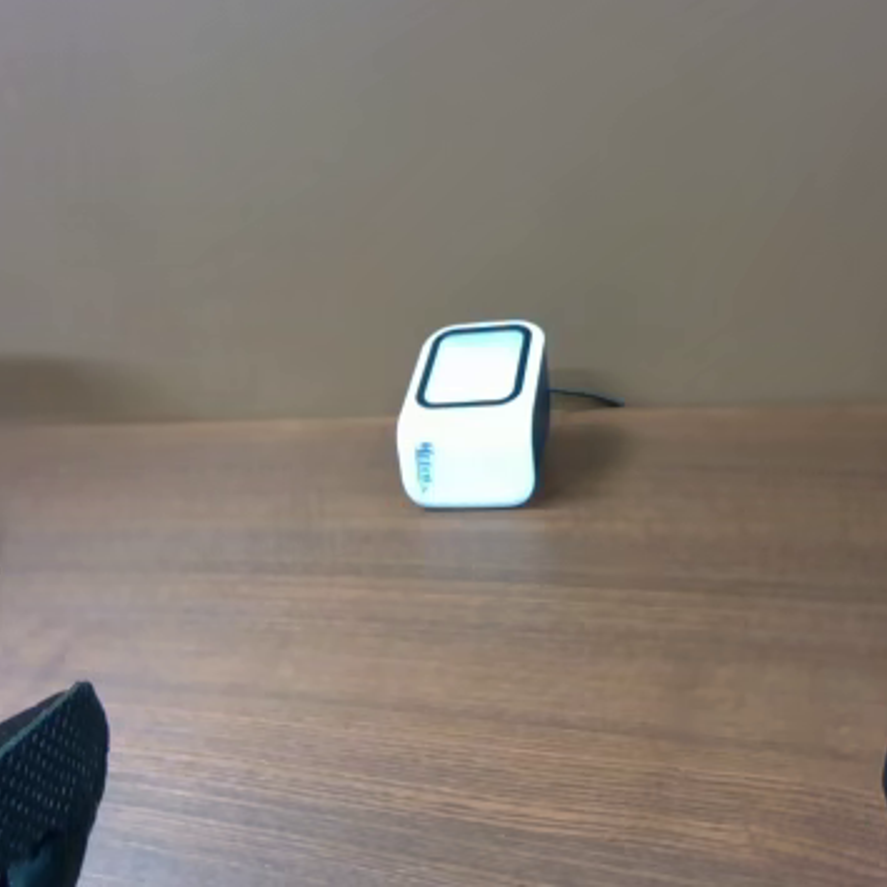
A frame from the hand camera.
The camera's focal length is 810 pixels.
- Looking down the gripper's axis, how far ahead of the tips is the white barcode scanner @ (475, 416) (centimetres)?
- 40.0 centimetres
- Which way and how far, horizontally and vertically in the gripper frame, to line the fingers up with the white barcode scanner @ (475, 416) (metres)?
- left: 0.016 metres, then down: 0.131 metres
